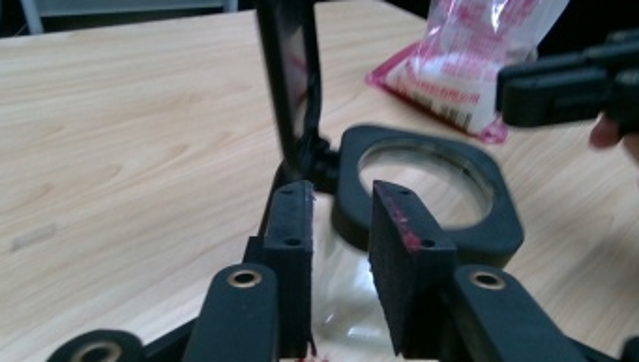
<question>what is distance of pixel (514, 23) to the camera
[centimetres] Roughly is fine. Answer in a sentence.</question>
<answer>It's 32 cm away.</answer>
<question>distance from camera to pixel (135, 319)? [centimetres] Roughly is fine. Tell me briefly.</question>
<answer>Somewhere near 19 cm.</answer>
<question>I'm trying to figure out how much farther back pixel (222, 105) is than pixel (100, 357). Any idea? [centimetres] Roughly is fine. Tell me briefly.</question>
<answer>Approximately 29 cm.</answer>
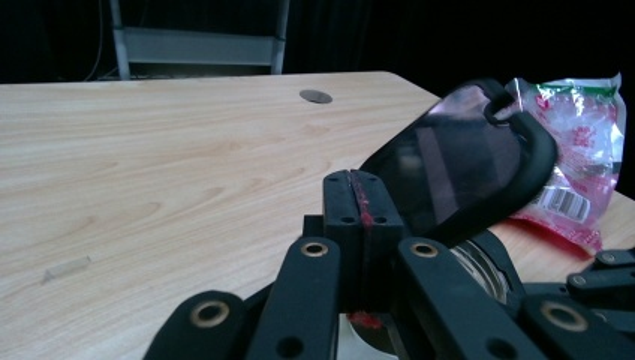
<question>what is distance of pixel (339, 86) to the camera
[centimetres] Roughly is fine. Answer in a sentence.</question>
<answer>It's 53 cm away.</answer>
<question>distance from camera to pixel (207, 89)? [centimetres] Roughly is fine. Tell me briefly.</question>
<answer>Somewhere near 42 cm.</answer>
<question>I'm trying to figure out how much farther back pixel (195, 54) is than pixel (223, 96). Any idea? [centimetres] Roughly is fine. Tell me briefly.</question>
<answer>Approximately 110 cm.</answer>
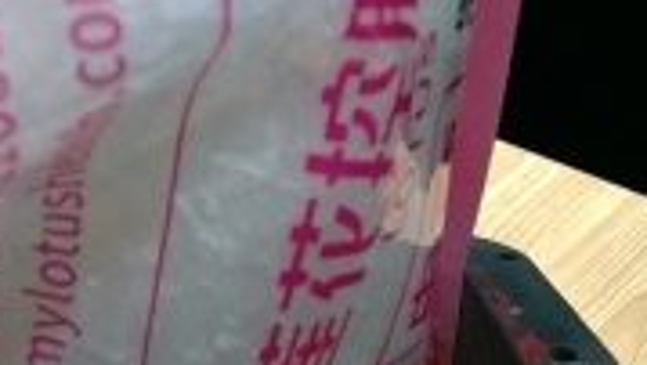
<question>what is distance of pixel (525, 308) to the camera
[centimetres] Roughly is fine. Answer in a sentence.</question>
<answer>It's 8 cm away.</answer>
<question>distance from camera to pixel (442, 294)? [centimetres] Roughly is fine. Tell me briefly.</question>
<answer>Somewhere near 9 cm.</answer>
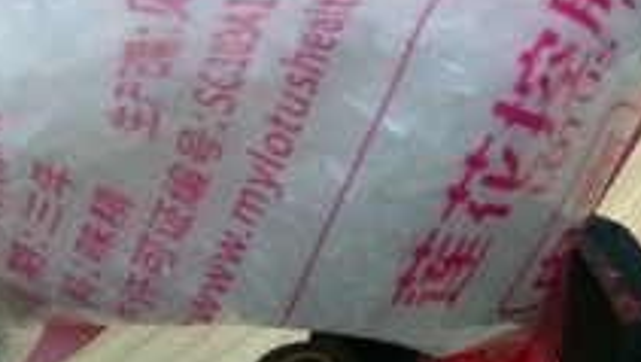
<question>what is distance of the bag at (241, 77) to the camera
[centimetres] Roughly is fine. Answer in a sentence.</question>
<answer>It's 6 cm away.</answer>
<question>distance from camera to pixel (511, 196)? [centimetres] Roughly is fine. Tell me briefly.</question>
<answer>Somewhere near 6 cm.</answer>
